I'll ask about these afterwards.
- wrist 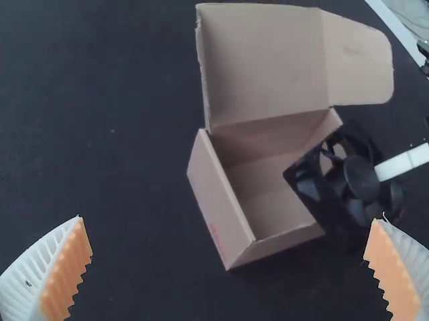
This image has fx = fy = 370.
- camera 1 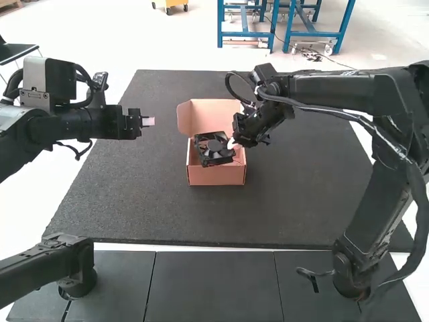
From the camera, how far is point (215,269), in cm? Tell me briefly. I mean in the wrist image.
38.8 cm, roughly.
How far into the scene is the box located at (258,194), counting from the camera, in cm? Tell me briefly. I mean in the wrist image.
44.8 cm, roughly.
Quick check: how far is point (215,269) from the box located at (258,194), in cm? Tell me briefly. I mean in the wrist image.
roughly 11.0 cm
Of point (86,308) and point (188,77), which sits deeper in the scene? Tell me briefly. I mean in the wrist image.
Looks like point (188,77).
